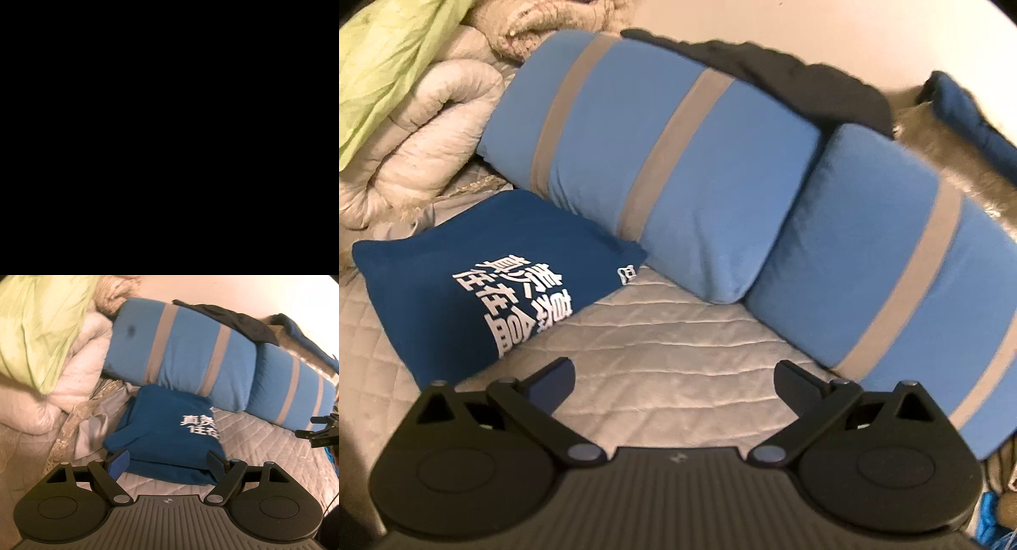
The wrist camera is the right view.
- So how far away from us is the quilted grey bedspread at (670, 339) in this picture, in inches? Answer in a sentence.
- The quilted grey bedspread at (670, 339) lies at roughly 15.6 in from the camera.
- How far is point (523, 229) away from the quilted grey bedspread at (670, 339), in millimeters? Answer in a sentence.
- From point (523, 229) to the quilted grey bedspread at (670, 339) it is 256 mm.
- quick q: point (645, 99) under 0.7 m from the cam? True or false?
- True.
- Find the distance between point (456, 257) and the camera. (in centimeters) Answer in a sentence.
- Point (456, 257) is at a depth of 31.4 cm.
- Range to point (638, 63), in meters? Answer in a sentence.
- From where the picture was taken, point (638, 63) is about 0.402 m away.
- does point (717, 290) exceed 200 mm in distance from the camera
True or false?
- True.
